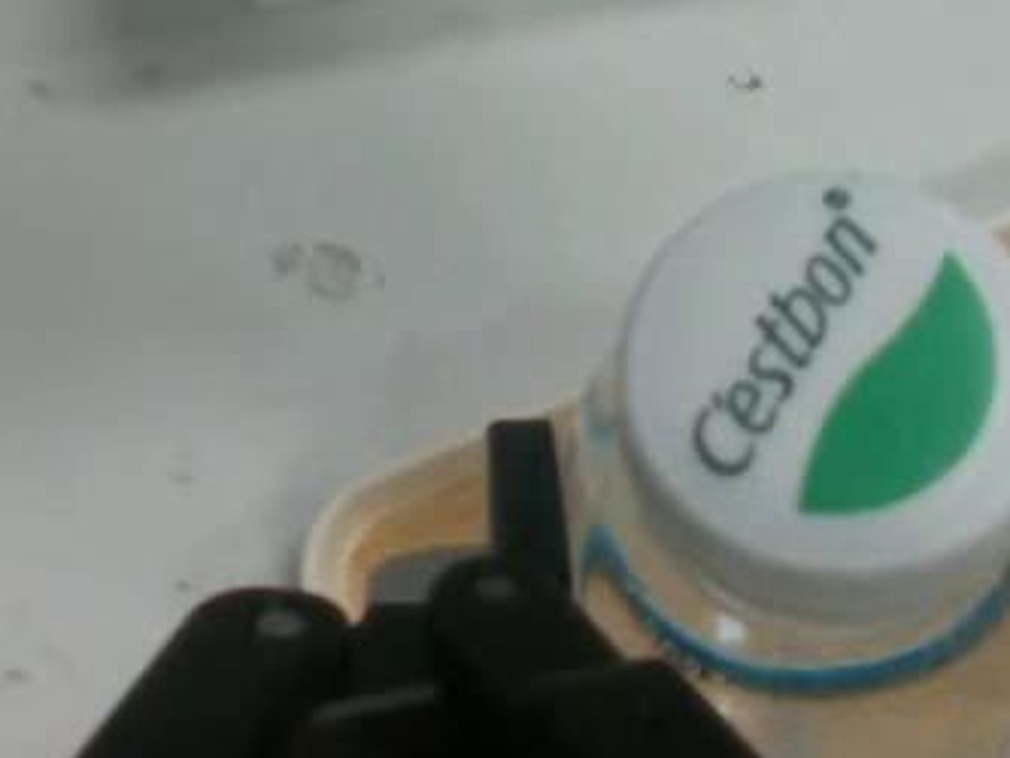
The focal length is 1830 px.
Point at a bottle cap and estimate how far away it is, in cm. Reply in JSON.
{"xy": [835, 365], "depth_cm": 14.3}
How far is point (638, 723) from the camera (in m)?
0.106
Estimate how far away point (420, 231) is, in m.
0.421
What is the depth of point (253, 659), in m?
0.125
